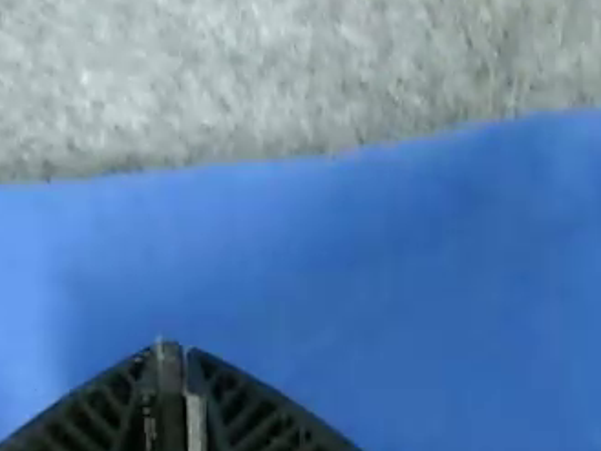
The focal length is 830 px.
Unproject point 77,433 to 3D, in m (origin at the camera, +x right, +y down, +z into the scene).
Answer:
(-0.029, 0.027, 0.105)

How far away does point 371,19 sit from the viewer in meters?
0.170

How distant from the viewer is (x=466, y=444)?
0.163 meters

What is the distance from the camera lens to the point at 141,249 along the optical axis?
15.0 centimetres

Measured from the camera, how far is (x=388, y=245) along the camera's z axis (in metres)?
0.165

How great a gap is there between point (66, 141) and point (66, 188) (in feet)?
0.033

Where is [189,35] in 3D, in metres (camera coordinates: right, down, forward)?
(-0.021, -0.037, 0.159)

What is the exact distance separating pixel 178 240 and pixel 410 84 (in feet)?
0.190

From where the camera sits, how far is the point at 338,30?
16.8 cm

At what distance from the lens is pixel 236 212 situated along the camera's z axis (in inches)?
6.25

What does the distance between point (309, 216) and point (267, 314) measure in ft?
0.071

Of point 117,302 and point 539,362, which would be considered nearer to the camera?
point 117,302

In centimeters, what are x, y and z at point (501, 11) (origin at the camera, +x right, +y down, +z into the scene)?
(4.1, -4.4, 17.9)

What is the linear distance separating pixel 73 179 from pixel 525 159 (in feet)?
0.304

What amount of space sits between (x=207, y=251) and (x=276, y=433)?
5.3 centimetres

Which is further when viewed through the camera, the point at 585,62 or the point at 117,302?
the point at 585,62

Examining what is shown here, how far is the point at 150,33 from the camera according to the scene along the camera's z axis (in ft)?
0.515

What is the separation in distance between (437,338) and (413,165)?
0.115 feet

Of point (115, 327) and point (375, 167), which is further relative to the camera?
point (375, 167)

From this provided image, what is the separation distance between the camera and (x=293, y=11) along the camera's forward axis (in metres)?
0.165

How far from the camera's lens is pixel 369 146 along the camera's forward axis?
0.556 feet
